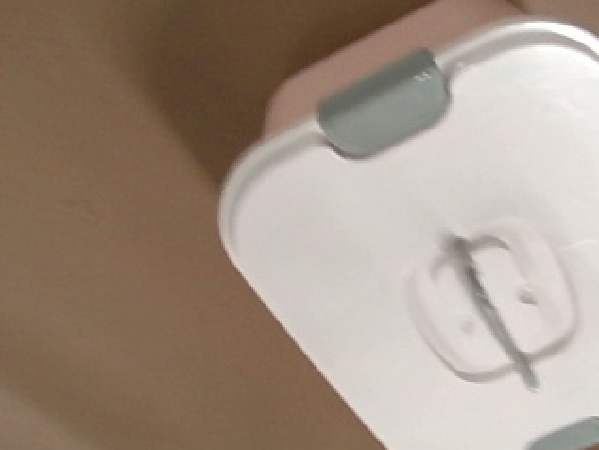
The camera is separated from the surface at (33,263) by 0.603 m.
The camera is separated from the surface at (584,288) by 0.435 m.
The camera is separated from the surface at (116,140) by 0.545 m.
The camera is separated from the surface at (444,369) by 0.471 m.
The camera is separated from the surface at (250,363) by 0.669 m.
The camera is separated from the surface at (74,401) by 0.689 m.
